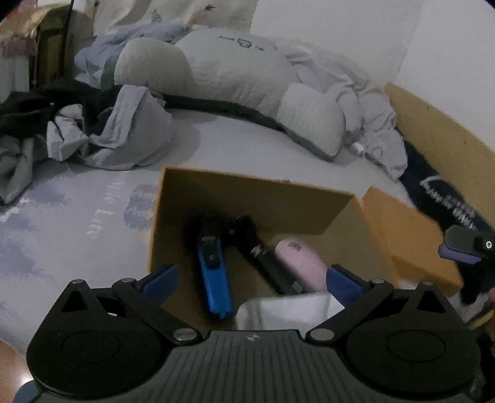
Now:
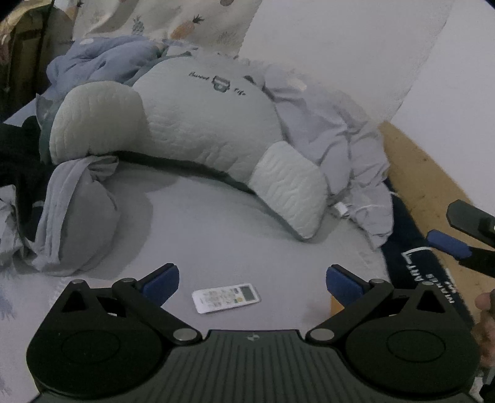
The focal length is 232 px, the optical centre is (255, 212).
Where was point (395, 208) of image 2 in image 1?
[407, 148]
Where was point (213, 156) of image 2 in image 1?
[245, 93]
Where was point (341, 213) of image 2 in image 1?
[359, 150]
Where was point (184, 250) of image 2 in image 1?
[230, 156]
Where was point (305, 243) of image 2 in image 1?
[331, 163]
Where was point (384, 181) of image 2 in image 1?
[394, 128]
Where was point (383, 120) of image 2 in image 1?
[387, 82]
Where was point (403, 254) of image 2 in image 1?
[421, 182]
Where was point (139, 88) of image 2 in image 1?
[180, 46]
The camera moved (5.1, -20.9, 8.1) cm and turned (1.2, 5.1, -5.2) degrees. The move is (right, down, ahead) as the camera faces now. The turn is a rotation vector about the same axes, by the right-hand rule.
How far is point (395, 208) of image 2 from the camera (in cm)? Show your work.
Same point in image 1: (407, 148)
Lens distortion: too large to triangulate
Depth ≈ 92.4 cm
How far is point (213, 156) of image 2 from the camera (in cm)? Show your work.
Same point in image 1: (245, 93)
Lens distortion: too large to triangulate
Depth ≈ 56.9 cm
